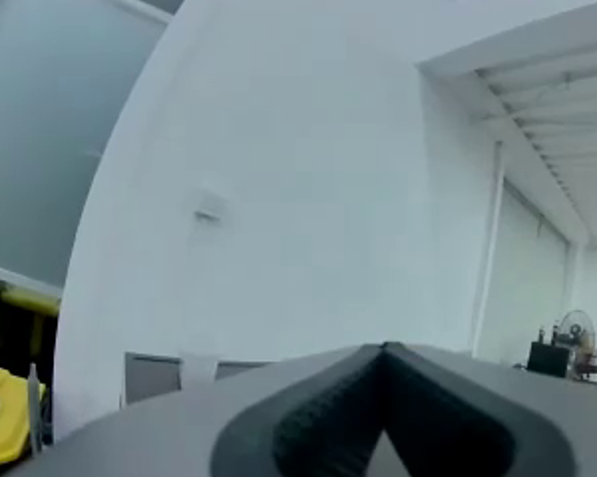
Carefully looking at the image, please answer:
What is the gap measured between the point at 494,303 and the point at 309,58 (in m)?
2.533

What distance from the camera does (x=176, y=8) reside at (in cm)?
111.2

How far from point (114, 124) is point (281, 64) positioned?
68.6 cm

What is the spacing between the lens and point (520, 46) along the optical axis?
3.183 ft

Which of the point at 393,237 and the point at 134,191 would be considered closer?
the point at 134,191

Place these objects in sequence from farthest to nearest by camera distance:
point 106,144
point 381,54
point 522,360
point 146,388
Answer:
point 522,360 > point 381,54 > point 106,144 > point 146,388

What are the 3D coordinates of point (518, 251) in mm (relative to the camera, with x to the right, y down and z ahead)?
(2250, 194, 2577)

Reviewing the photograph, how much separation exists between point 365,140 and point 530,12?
97.6 centimetres

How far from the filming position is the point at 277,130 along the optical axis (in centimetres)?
108.0

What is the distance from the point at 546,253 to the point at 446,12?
346.9cm

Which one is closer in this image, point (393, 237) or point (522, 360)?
point (393, 237)

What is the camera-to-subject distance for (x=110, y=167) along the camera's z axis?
2.748ft

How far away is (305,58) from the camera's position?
1.092 m

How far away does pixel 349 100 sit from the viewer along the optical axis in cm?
121.5

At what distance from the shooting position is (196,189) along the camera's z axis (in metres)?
0.978

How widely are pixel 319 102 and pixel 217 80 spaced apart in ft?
1.351

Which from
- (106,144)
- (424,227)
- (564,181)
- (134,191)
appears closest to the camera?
(134,191)

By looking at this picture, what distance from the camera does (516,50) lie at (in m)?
1.003

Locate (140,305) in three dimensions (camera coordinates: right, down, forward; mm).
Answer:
(-493, 209, 929)

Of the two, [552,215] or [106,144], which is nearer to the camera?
[106,144]

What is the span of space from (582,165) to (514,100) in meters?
1.309

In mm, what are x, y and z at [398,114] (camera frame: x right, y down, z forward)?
(490, -632, 1368)

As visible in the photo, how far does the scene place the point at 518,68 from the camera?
4.426 ft
